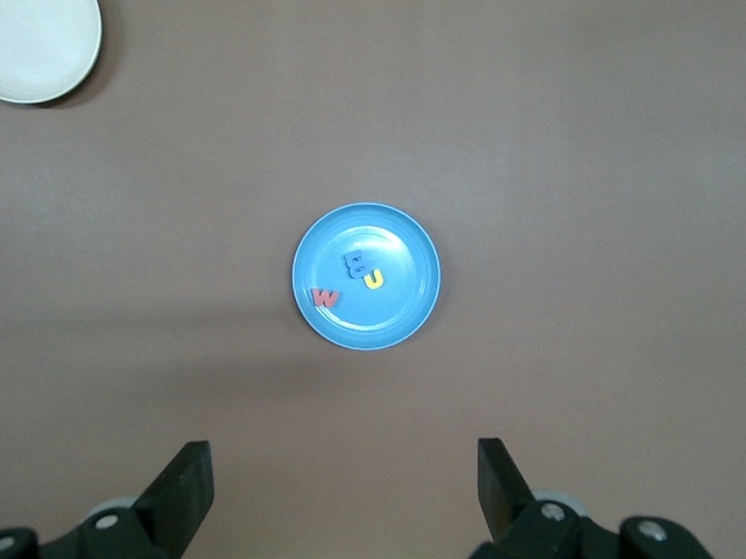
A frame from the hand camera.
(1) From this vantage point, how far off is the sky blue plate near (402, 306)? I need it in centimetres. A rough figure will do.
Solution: Maybe 62 centimetres.
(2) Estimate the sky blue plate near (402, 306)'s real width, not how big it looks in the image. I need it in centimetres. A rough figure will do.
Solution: Maybe 20 centimetres.
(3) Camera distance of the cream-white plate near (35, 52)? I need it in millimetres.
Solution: Maybe 574 millimetres.
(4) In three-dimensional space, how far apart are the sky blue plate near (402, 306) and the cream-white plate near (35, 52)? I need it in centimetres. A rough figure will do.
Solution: The distance is about 58 centimetres.
